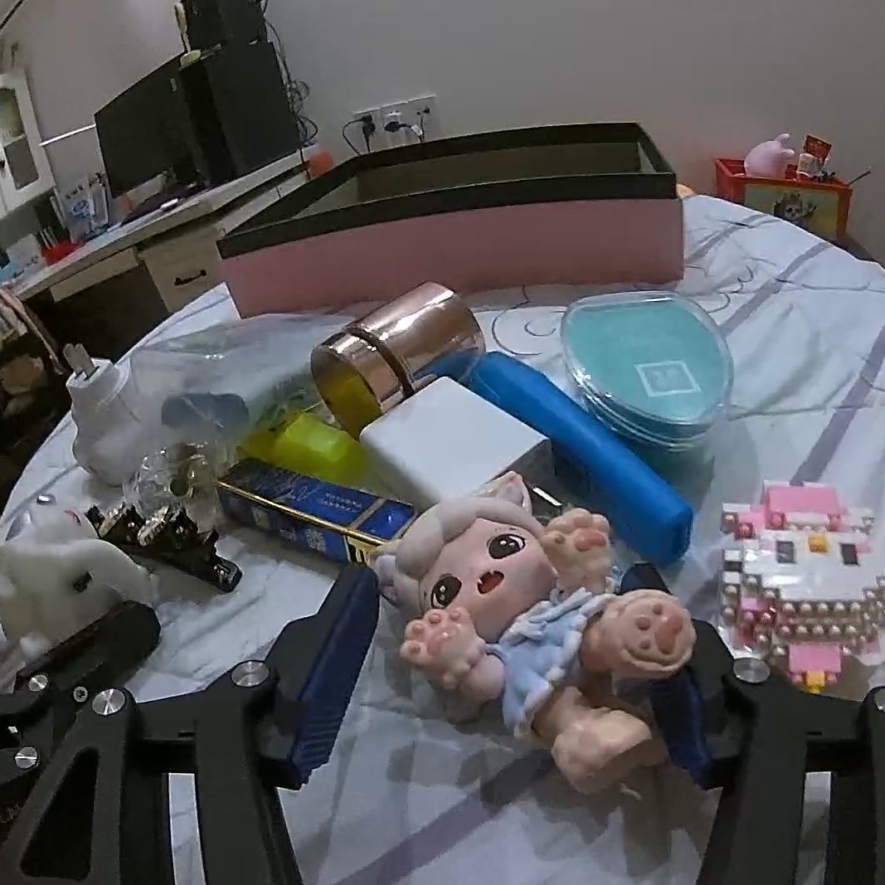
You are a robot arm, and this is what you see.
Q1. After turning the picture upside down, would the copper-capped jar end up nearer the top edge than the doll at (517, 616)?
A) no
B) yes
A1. A)

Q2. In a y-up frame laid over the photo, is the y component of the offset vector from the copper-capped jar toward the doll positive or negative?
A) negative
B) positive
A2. A)

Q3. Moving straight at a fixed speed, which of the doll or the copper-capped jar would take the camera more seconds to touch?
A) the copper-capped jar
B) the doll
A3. A)

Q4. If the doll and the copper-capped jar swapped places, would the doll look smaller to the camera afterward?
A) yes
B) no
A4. A)

